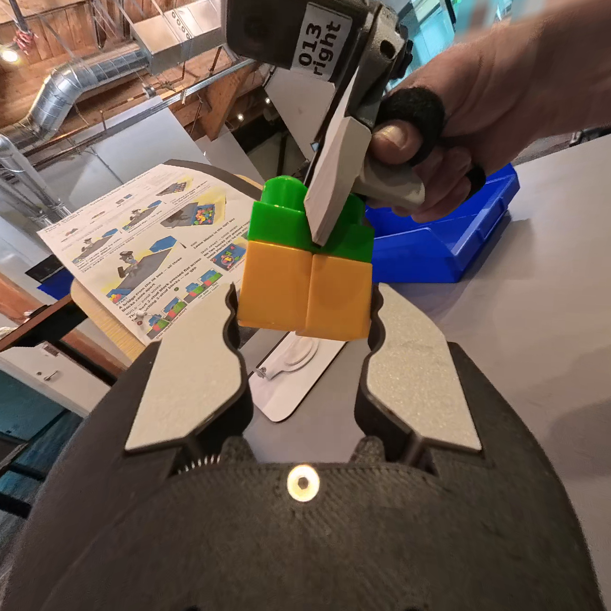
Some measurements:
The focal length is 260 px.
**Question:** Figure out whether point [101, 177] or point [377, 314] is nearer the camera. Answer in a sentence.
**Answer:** Point [377, 314] is closer to the camera.

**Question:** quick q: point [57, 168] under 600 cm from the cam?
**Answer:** yes

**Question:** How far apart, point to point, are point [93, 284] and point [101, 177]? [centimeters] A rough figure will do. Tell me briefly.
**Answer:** roughly 459 cm

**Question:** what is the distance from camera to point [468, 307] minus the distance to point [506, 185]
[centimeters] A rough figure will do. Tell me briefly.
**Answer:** Just about -6 cm.

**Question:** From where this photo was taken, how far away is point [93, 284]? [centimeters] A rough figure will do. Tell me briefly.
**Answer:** Around 37 cm.

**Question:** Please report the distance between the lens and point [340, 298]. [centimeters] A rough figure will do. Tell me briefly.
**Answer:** Close to 12 cm.

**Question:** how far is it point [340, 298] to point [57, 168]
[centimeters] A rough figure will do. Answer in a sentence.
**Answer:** The distance is about 501 cm.

